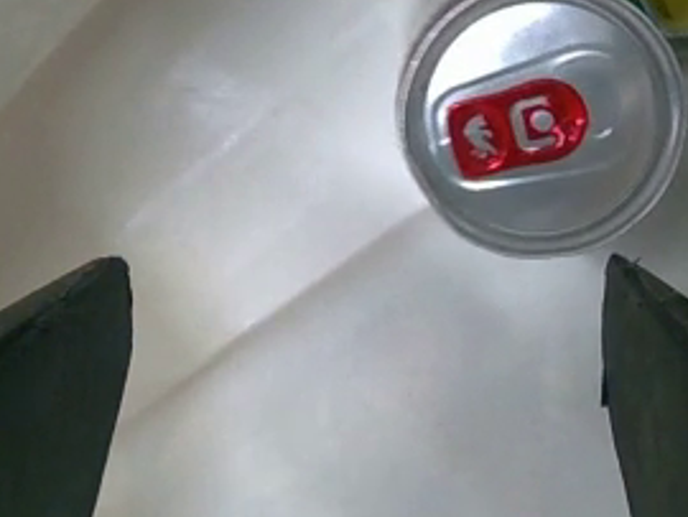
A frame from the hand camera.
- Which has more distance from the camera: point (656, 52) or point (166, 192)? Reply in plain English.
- Looks like point (166, 192).
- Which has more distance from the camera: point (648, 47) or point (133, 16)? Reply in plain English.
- Looks like point (133, 16).
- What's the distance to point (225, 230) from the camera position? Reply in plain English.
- About 32.8 centimeters.
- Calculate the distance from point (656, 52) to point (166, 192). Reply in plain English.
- approx 19.1 centimeters
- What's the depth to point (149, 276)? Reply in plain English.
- It's roughly 33.5 centimeters from the lens.
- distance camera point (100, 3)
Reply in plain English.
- Somewhere near 30.5 centimeters.
